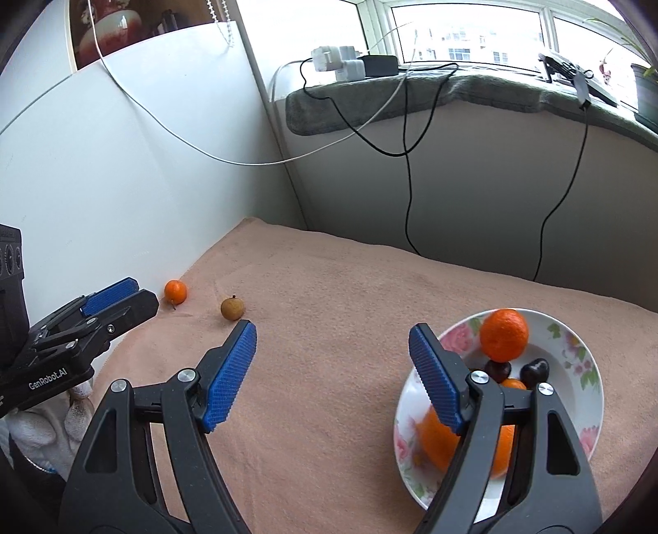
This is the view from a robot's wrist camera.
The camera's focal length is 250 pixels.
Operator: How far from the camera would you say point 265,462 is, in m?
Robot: 0.16 m.
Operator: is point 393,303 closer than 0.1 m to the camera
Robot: Nope.
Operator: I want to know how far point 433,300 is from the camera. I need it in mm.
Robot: 242 mm.
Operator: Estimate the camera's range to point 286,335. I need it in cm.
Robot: 26 cm.
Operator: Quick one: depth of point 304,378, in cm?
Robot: 22 cm.
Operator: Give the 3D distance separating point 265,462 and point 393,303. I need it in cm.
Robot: 20 cm.
